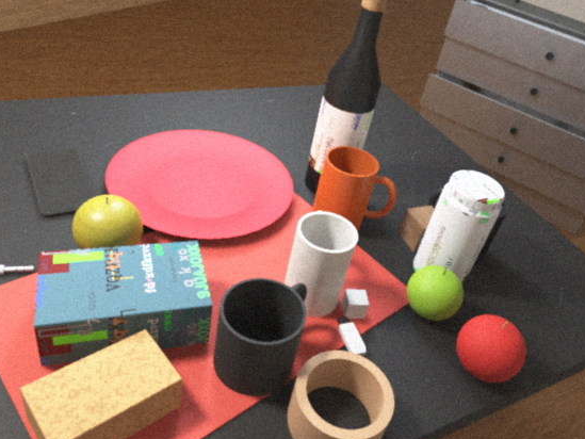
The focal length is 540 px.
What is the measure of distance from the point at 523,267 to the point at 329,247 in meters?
0.324

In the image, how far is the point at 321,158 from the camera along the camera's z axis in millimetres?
795

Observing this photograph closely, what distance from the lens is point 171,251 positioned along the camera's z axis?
0.595 m

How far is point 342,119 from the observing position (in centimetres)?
74.6

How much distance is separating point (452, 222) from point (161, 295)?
1.144 feet

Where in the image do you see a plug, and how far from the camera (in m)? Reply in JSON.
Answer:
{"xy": [351, 337], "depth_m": 0.609}

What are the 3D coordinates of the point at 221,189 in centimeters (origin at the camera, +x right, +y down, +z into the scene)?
(-10.4, -4.5, 79.2)

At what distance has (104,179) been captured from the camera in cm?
77.5

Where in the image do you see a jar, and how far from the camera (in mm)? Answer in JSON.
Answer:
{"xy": [460, 223], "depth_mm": 639}

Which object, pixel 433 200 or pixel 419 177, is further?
pixel 419 177

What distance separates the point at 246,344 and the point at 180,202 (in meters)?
0.313

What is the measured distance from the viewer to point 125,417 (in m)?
0.469

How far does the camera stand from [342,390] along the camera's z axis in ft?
1.862

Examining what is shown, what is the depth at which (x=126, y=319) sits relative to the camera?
0.523 metres

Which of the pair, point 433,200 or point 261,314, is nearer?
point 261,314

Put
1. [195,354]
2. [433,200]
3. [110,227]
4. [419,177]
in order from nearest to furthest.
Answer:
[195,354], [110,227], [433,200], [419,177]

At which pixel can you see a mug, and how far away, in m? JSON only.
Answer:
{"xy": [348, 188], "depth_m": 0.707}

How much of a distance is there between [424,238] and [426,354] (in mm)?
156

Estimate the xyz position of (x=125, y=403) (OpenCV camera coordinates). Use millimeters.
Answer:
(-142, 156, 467)

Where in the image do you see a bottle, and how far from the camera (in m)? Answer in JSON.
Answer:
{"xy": [350, 91], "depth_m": 0.718}

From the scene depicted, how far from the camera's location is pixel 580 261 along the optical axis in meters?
0.814
